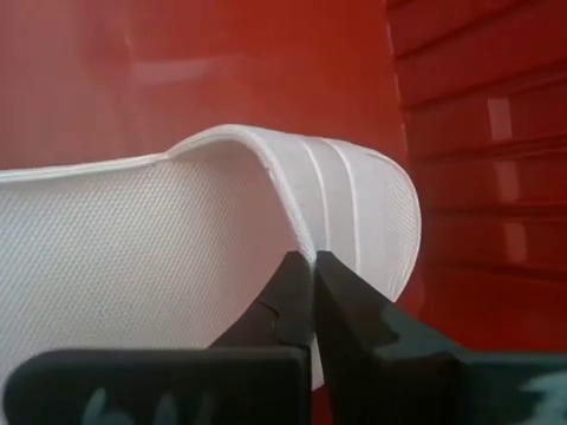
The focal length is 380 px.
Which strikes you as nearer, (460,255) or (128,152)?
(128,152)

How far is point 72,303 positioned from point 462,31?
0.761 feet

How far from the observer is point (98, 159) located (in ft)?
0.531

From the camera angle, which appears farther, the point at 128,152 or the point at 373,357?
the point at 128,152

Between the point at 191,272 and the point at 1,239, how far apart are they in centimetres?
6.8

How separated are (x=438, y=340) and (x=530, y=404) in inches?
1.04

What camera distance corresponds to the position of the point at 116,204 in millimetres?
143

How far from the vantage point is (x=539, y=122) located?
19.0 centimetres

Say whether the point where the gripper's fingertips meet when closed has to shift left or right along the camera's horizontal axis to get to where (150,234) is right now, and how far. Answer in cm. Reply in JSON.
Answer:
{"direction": "left", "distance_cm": 5.8}

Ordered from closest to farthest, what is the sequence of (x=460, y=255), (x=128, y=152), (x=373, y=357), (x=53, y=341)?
(x=373, y=357)
(x=53, y=341)
(x=128, y=152)
(x=460, y=255)

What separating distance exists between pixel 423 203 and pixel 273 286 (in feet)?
0.637

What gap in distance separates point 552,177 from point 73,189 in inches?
8.45

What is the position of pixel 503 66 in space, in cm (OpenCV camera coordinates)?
(11.2, -7.4, 19.7)

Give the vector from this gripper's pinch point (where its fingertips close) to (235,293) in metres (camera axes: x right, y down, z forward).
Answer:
(-0.025, 0.015, 0.044)

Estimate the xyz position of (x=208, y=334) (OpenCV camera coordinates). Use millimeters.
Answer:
(-31, 51, 157)

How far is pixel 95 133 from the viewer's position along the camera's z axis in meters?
0.162

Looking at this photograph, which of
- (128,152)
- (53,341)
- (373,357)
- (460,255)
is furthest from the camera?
(460,255)

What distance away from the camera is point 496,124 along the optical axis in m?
0.206

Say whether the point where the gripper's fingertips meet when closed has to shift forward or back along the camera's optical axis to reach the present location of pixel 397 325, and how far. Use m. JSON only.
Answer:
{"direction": "back", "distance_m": 0.043}

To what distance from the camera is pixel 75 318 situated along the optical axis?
138 millimetres

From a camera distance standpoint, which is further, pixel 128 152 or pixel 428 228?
pixel 428 228

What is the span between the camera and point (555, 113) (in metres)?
0.184

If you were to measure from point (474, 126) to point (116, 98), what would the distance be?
0.187 m

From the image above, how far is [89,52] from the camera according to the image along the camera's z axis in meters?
0.161

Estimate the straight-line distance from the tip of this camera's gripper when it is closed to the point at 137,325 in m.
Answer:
0.078

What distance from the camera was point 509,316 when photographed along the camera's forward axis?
0.673 ft

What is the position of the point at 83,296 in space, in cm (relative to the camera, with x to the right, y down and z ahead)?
(-7.5, 3.2, 13.9)
